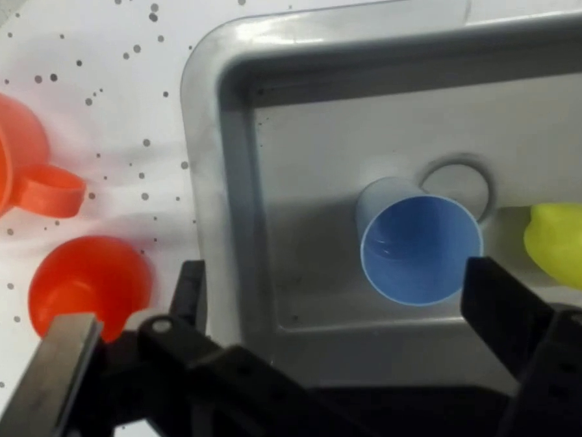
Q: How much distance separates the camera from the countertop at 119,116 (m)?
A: That's 0.191 m.
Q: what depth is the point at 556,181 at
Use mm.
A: It's 253 mm away.
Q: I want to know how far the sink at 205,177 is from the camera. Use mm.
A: Roughly 193 mm from the viewpoint.
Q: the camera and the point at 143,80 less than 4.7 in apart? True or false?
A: False
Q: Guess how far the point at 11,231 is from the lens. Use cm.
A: Somewhere near 20.4 cm.
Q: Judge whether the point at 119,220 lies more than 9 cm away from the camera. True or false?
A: True
